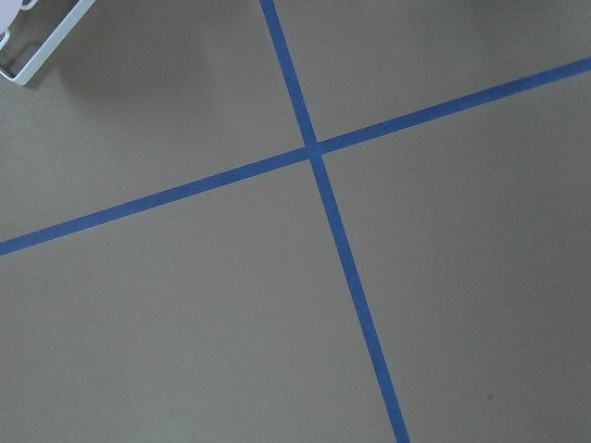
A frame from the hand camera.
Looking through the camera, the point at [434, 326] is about 386mm away.
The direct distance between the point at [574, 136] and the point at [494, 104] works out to 64mm.
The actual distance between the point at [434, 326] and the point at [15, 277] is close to 328mm.
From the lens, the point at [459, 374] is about 386mm away.
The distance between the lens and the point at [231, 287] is 391mm.
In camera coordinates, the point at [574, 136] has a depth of 383mm.
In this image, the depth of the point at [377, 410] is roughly 387mm.
